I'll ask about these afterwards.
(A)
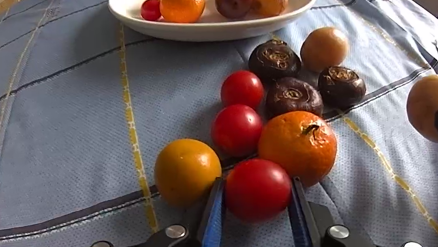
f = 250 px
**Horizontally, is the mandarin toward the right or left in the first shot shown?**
right

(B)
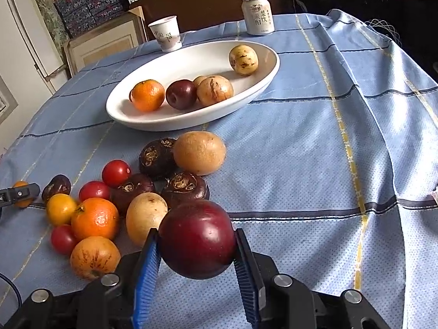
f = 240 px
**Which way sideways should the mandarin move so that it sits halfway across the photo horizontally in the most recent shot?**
right

